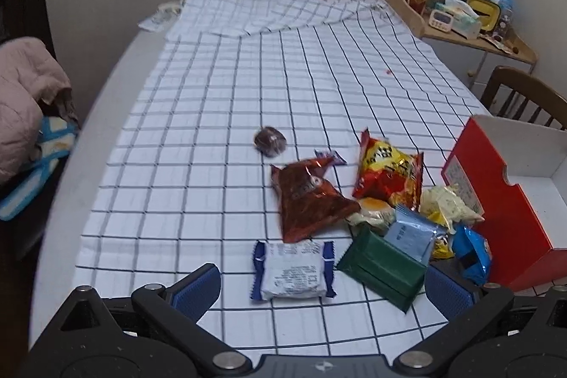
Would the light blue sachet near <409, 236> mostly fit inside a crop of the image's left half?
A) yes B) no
B) no
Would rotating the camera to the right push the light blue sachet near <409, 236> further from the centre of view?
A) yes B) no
B) no
